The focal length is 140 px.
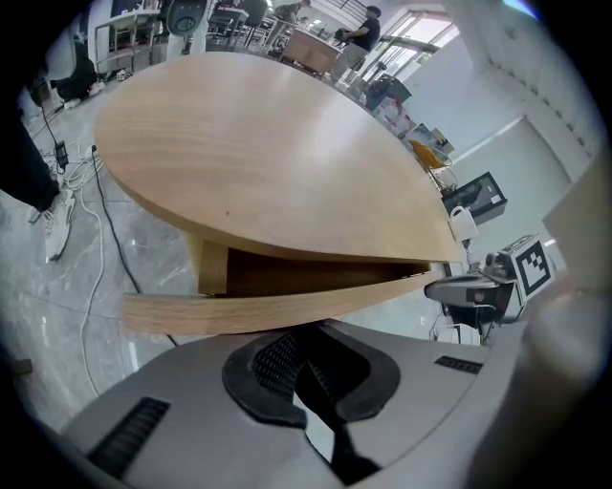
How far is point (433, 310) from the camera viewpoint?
3.711 feet

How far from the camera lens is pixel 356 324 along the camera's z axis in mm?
640

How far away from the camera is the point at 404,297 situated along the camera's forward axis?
0.935 metres

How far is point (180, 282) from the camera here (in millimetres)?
367

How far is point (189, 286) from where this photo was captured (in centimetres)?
38.2

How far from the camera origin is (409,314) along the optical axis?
2.951ft

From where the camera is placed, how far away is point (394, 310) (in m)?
0.823

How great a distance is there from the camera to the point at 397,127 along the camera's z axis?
2.173 m
